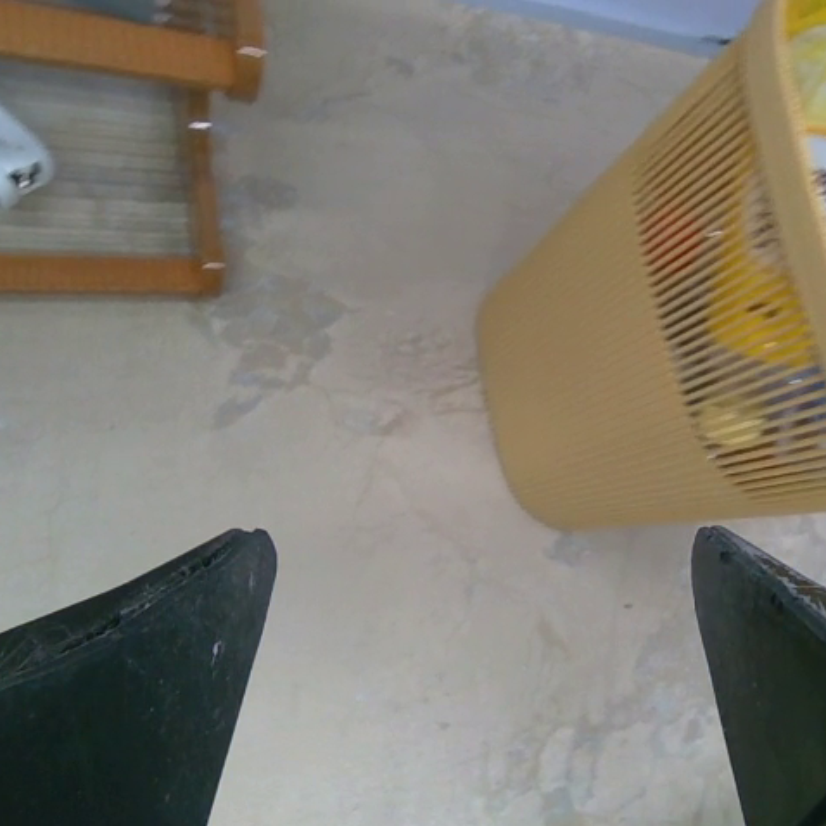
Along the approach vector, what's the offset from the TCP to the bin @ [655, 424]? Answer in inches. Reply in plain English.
In the pointing direction, the distance still to close between the jaws and the bin @ [655, 424] is 6.5 in.
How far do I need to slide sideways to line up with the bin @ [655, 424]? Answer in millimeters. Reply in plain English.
The sideways correction needed to align the end effector with the bin @ [655, 424] is 77 mm right.
